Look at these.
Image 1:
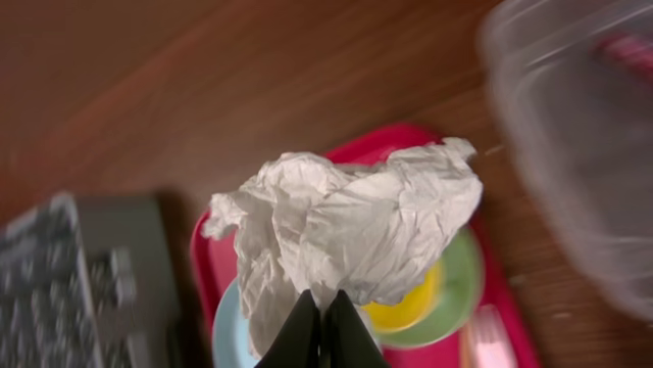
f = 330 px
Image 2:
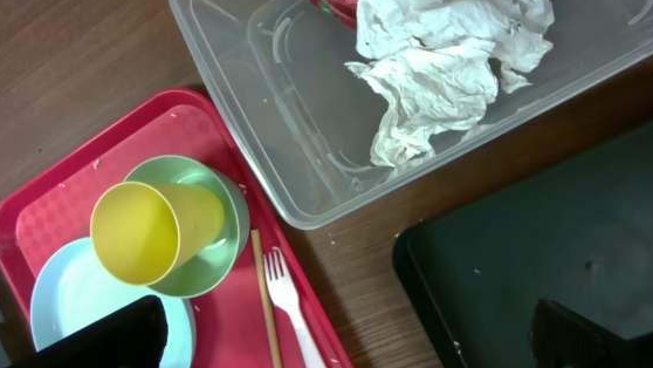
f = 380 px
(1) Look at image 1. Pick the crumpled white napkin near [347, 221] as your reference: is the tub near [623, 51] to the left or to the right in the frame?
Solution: right
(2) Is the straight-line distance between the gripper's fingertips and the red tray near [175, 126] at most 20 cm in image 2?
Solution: nope
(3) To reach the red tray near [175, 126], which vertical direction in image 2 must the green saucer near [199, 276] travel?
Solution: up
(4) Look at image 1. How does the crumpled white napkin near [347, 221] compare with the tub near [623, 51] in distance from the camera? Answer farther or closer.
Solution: closer
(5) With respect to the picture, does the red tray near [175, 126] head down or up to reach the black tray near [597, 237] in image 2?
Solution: down
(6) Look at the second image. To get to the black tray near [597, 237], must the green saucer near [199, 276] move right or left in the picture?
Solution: right
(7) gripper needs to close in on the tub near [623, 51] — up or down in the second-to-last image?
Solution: up
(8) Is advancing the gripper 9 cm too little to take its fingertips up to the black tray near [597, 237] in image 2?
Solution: yep
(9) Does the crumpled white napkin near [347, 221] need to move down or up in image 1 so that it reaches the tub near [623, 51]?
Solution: up
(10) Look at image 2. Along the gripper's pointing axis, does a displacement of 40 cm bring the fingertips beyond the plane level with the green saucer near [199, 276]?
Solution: yep
